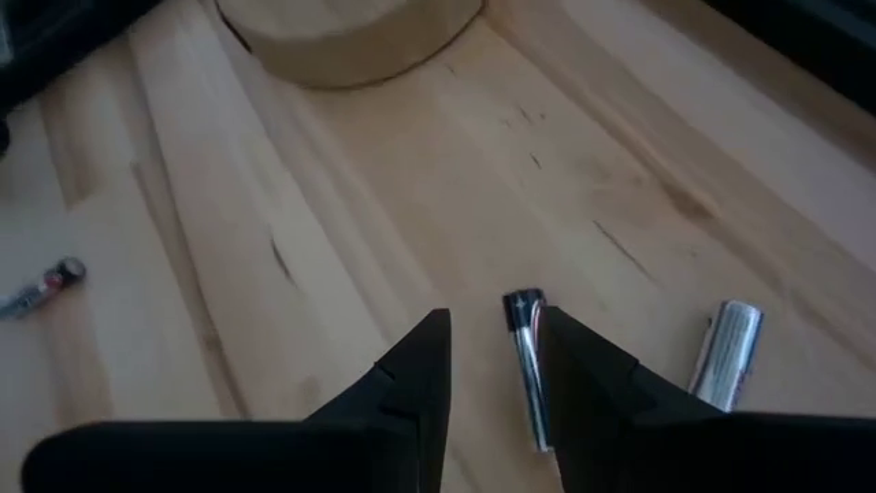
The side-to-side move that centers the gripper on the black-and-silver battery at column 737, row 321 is 75 millimeters to the right.
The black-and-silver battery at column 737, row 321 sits 129 millimeters from the camera.
